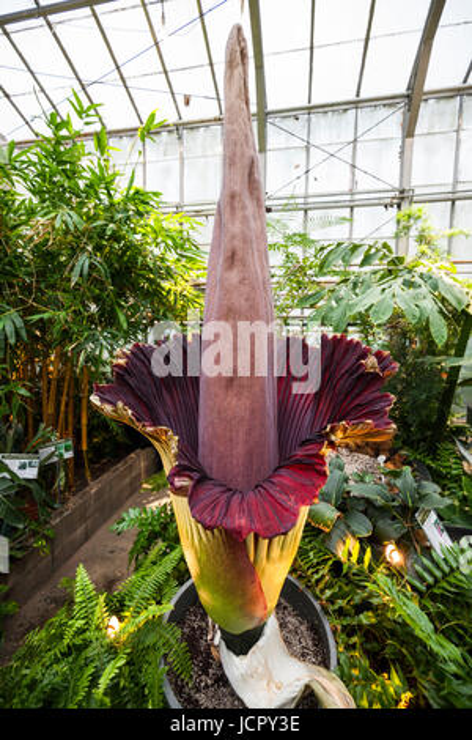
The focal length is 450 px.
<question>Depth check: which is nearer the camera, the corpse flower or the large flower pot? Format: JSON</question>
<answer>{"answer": "corpse flower"}</answer>
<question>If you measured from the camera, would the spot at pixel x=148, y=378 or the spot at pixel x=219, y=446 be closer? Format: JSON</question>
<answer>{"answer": "spot at pixel x=219, y=446"}</answer>
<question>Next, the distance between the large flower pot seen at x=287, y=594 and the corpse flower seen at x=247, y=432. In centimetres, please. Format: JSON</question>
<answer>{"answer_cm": 91}</answer>
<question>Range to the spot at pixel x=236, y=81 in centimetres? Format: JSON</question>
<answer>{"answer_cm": 108}</answer>
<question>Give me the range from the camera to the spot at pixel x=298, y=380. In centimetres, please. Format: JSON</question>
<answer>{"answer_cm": 142}</answer>
